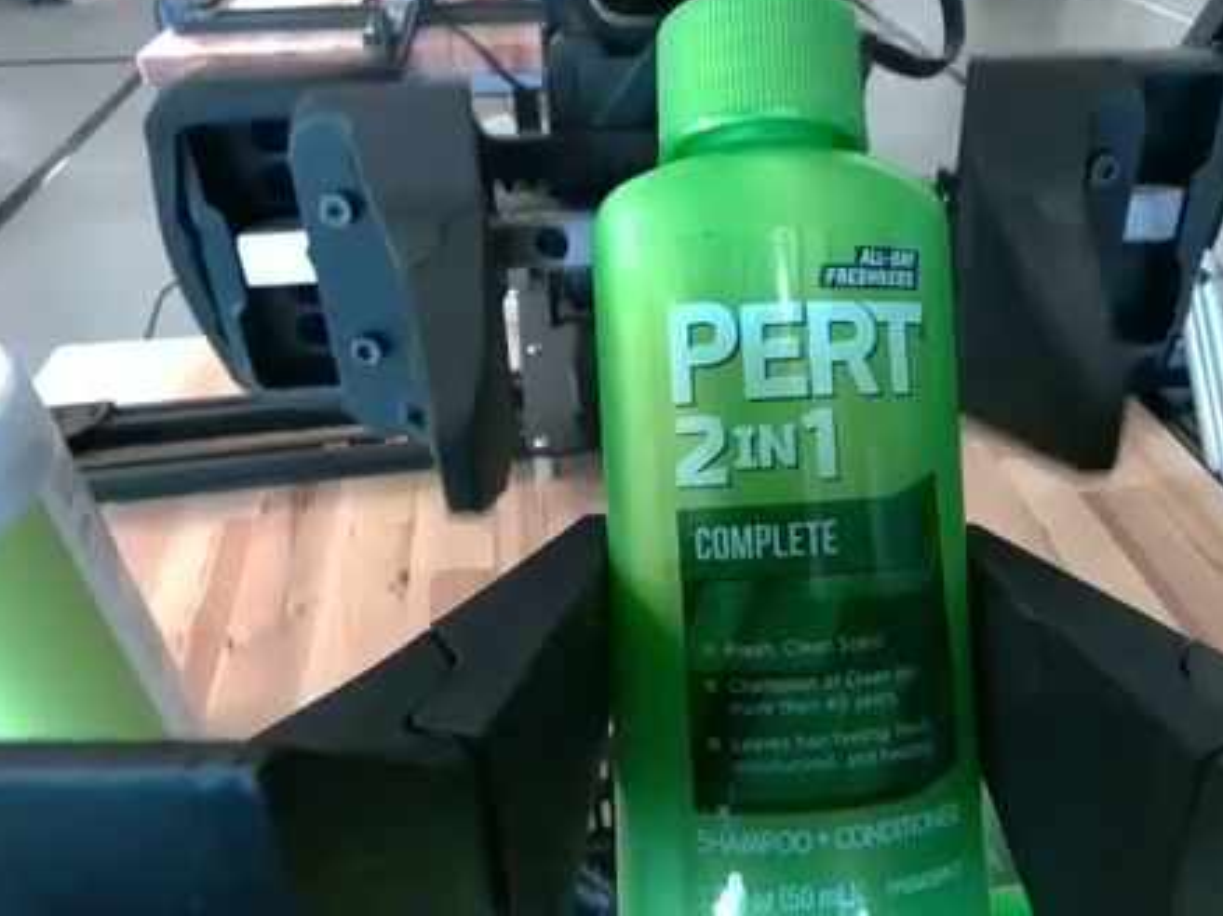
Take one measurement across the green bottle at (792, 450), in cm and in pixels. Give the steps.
True size ≈ 3.6 cm
Opposite edges: (605, 458), (957, 444)
Size in the image = √((957 - 605)² + (458 - 444)²) = 352 px
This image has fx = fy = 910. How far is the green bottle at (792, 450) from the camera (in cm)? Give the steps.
Depth = focal length × true size / size in the image = 910 × 3.6 / 352 = 9.3 cm
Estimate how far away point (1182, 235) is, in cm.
17.3
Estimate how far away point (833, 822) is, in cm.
8.6
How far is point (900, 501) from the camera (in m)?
0.089
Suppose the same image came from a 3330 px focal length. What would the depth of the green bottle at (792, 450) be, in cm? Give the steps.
Depth = focal length × true size / size in the image = 3330 × 3.6 / 352 = 34.1 cm
